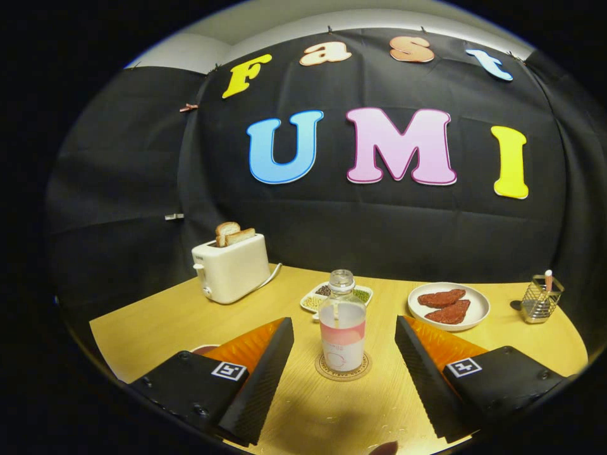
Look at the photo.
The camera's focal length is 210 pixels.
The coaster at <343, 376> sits 214 mm from the camera.
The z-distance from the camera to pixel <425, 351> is 75 mm.
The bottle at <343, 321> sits 199 mm from the camera.
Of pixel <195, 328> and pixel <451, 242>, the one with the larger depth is pixel <451, 242>.
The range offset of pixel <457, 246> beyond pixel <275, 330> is 385 mm.
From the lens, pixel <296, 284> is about 591 mm away.
